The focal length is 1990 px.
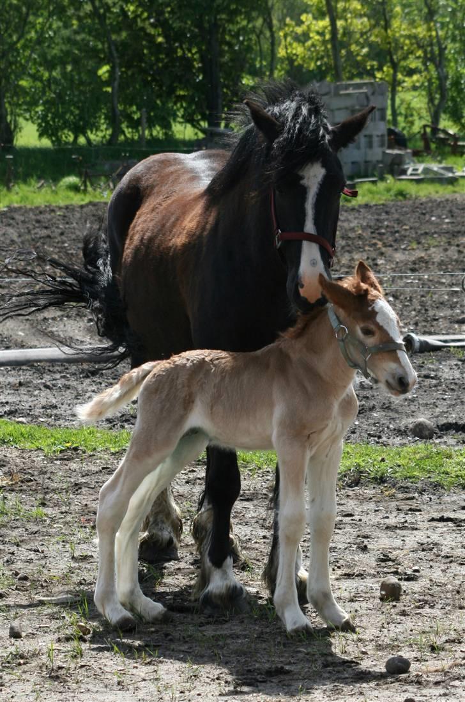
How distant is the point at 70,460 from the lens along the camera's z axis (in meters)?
14.0

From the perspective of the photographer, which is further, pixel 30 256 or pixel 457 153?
pixel 457 153

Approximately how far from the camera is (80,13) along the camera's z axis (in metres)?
70.4

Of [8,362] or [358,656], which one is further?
[8,362]

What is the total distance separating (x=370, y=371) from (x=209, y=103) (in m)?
60.9

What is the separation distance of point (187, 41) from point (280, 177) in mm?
60316

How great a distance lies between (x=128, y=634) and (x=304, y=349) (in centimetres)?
147

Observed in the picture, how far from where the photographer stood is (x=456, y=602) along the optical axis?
30.2 feet

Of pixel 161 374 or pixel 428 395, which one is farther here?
pixel 428 395

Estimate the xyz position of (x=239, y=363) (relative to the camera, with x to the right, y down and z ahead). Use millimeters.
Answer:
(30, 56, 8891)

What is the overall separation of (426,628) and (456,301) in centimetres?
1469

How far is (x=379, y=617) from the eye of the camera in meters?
8.92

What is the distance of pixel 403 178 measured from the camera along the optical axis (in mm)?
49562

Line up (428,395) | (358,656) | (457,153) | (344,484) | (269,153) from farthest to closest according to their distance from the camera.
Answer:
(457,153)
(428,395)
(344,484)
(269,153)
(358,656)

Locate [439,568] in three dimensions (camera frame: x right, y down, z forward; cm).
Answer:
(106, 111, 1018)

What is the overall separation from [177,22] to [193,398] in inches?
2331

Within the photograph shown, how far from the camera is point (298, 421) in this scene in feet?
27.2

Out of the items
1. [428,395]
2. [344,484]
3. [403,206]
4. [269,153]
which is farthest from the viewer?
[403,206]

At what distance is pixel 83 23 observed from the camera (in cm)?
7025

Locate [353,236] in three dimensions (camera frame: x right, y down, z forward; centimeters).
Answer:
(194, -184, 3194)

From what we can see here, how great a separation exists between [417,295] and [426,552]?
13.2m

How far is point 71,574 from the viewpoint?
1023 cm

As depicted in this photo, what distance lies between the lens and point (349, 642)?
8.37 m
